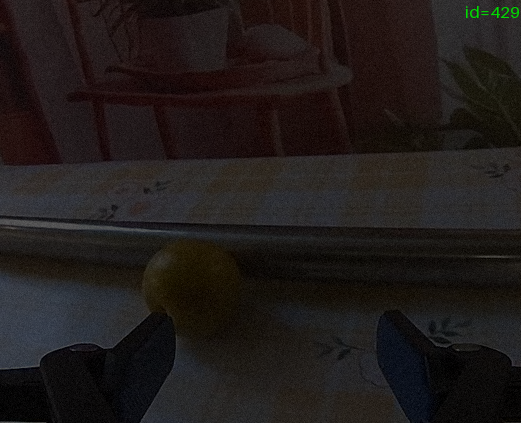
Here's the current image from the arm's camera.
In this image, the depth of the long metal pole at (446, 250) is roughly 9 inches.
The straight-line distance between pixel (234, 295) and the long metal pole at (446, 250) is 4 inches.
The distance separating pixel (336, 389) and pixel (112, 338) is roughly 5 inches.
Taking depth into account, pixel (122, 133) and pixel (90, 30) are 7 inches apart.
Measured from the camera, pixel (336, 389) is 8 inches away.
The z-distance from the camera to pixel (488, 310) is 9 inches.
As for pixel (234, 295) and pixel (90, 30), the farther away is pixel (90, 30).
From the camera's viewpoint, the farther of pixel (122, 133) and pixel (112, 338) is pixel (122, 133).
